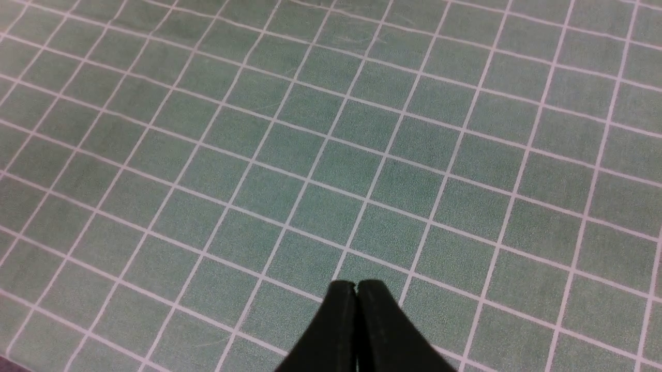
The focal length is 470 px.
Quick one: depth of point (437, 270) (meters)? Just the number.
0.32
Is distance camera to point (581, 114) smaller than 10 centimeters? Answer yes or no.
No
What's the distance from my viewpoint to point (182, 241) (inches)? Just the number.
14
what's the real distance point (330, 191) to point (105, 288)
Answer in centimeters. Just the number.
18
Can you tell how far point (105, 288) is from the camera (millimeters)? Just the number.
343
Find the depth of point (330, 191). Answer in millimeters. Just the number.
352
